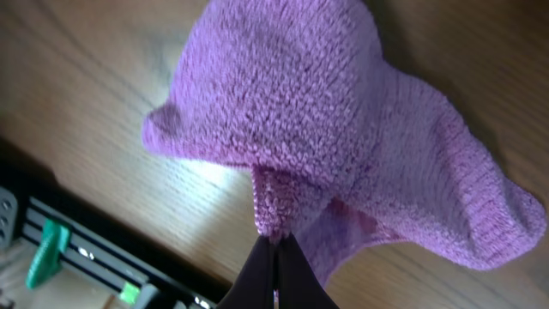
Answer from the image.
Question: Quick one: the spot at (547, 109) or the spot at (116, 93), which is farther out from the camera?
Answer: the spot at (116, 93)

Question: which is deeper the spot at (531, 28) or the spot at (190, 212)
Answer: the spot at (190, 212)

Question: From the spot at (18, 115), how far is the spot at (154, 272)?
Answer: around 18.1cm

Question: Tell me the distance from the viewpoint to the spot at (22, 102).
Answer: around 23.3cm

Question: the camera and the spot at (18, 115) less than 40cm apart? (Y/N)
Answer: Y

